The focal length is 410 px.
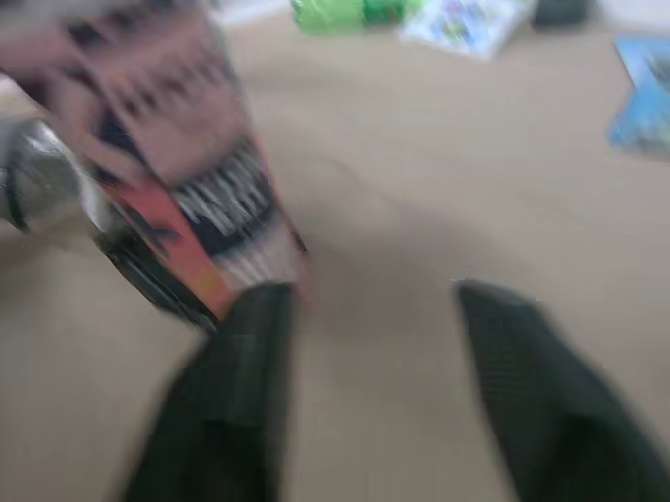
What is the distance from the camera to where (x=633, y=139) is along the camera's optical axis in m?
0.31

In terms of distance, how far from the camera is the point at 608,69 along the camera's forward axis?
1.365ft

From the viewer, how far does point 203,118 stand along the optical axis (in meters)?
0.13

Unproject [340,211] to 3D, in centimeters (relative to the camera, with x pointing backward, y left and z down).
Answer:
(-28.8, -0.3, -2.8)

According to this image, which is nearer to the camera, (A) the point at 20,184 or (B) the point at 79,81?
(B) the point at 79,81

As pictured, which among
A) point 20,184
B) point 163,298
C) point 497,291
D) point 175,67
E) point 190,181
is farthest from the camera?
point 20,184

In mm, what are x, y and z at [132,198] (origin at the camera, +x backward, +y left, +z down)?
(-135, 67, -17)

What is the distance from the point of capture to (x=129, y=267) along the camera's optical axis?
0.21m

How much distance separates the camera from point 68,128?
0.11 meters

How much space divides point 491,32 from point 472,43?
0.02 m

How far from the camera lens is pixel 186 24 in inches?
4.26

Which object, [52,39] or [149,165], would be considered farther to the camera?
[149,165]

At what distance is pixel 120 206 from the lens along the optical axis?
0.467 ft

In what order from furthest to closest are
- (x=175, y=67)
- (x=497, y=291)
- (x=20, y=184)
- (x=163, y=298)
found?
1. (x=20, y=184)
2. (x=163, y=298)
3. (x=175, y=67)
4. (x=497, y=291)

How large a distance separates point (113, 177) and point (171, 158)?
0.061ft

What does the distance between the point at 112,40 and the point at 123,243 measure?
135mm

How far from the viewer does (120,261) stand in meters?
0.21

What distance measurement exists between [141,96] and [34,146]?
0.654 ft

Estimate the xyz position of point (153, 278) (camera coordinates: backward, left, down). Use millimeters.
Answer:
(-208, 93, 14)

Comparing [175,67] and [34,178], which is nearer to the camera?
[175,67]

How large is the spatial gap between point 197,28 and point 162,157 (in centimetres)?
3.7

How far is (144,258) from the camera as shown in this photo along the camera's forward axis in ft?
0.68
